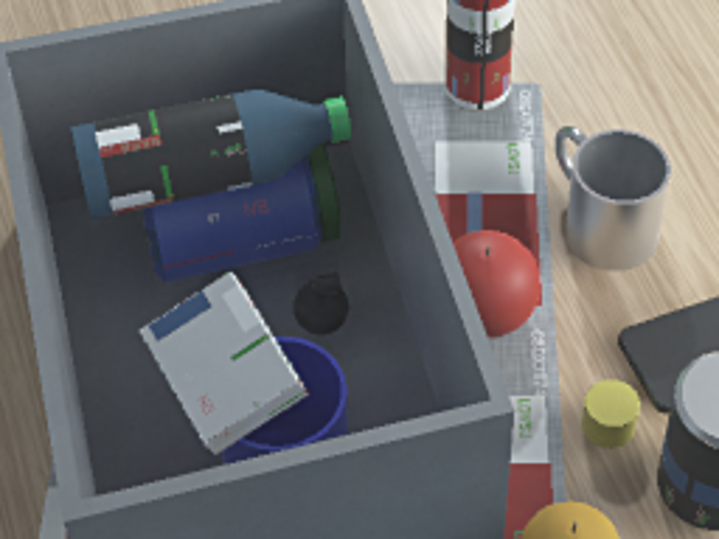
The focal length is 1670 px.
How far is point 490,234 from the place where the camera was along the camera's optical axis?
1178 mm

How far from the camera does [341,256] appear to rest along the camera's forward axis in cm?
125.0

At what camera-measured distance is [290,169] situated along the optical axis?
46.79 inches

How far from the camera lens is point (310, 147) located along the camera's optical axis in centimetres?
115.7

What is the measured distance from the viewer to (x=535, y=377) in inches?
46.63

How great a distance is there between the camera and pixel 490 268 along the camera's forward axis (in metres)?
1.156

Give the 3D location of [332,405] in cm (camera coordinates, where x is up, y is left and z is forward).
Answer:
(-8.9, 1.7, 110.5)

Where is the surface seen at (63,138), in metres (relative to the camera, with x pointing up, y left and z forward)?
(0.096, 0.217, 1.234)

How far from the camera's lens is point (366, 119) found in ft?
3.956

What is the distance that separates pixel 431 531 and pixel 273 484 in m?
0.141

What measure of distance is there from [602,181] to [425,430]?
1.207 ft

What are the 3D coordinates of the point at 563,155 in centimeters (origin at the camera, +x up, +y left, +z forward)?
(8.7, -15.5, 126.3)

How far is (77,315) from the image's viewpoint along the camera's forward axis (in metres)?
1.224

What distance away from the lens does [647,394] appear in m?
1.170
